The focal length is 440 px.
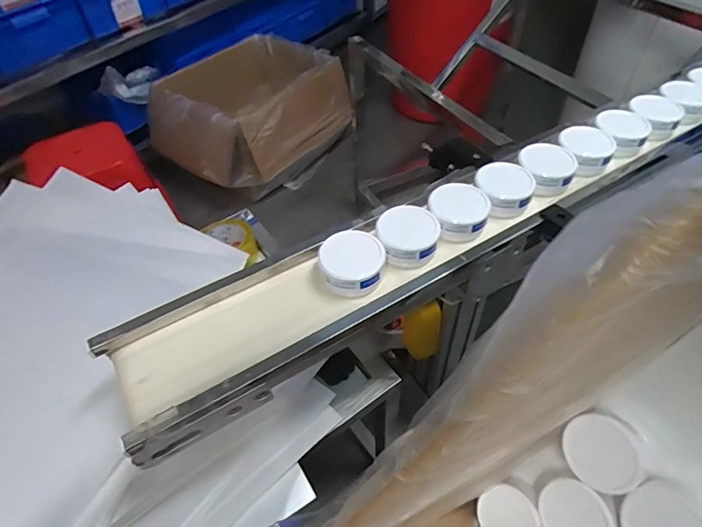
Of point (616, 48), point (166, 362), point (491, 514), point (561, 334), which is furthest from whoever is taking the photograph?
point (616, 48)

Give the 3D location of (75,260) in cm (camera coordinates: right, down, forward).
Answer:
(-48.1, -0.5, 75.9)

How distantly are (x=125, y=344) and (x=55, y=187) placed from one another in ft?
1.72

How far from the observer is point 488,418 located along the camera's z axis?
12.00 inches

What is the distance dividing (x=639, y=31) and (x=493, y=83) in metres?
0.56

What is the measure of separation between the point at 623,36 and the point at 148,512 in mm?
1416

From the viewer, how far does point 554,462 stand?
0.51 meters

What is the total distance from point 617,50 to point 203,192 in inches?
51.60

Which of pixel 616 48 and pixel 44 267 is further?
pixel 616 48

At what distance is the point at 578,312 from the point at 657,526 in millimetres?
319

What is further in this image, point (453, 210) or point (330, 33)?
point (330, 33)

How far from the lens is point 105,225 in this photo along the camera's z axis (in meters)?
0.78

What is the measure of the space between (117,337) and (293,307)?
7.34 inches

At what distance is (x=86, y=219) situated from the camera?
2.569ft

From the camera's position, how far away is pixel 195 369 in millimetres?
458

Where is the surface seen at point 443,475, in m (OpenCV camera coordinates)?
(0.078, 0.180, 0.368)

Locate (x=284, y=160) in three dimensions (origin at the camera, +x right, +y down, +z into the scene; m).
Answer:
(-0.226, -0.351, 1.478)

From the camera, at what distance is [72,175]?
0.83 metres

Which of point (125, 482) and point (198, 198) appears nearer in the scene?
point (125, 482)

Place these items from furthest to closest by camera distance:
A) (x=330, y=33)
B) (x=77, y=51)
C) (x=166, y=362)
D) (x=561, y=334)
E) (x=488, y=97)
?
(x=330, y=33)
(x=488, y=97)
(x=77, y=51)
(x=166, y=362)
(x=561, y=334)

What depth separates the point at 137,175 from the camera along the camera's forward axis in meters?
1.33

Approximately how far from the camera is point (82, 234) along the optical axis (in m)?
0.77

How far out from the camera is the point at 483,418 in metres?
0.30
